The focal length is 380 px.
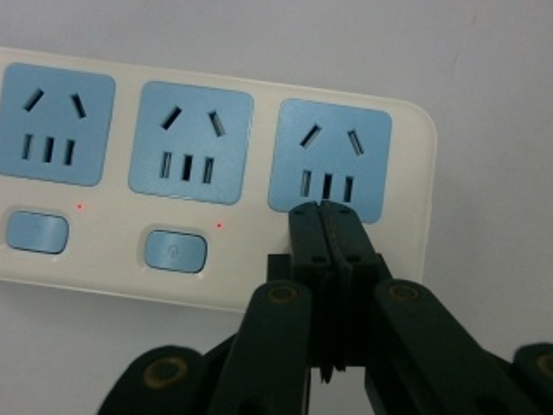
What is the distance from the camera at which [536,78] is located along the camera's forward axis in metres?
0.142

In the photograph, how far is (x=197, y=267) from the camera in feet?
0.366

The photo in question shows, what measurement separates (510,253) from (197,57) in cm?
14.1

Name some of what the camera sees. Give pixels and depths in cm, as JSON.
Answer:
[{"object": "power strip", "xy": [182, 173], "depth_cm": 11.3}, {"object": "end socket", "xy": [330, 156], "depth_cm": 11.2}, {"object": "white table", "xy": [545, 130], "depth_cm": 14.1}]

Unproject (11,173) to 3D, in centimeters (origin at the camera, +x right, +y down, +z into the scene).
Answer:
(-8.0, -1.0, 11.4)

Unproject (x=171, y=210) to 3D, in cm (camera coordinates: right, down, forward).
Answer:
(-3.1, 0.1, 11.2)

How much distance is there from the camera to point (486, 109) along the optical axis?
0.464 ft

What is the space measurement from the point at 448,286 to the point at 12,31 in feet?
0.635

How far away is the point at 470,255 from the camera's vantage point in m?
0.138

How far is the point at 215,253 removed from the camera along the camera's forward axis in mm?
112

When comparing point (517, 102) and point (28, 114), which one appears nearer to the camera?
point (28, 114)

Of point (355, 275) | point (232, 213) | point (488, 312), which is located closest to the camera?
point (355, 275)

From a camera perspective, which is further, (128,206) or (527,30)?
(527,30)

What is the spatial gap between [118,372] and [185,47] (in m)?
0.125

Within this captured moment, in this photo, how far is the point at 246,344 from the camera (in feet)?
0.194

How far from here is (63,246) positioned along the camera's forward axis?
0.113 metres

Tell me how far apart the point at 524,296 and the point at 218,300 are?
0.114 meters

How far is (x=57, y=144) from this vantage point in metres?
0.114
